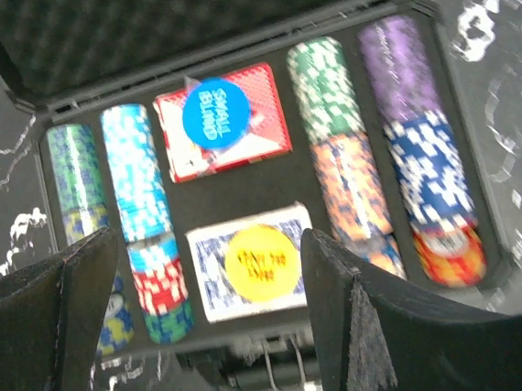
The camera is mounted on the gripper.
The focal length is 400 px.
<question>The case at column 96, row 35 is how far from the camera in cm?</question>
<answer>31.5</answer>
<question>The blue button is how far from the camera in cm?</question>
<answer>27.7</answer>
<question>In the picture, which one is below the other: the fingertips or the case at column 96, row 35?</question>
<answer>the fingertips</answer>
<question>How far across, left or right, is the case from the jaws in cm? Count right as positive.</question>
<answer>-9.4</answer>
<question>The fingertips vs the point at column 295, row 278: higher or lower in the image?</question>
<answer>higher</answer>
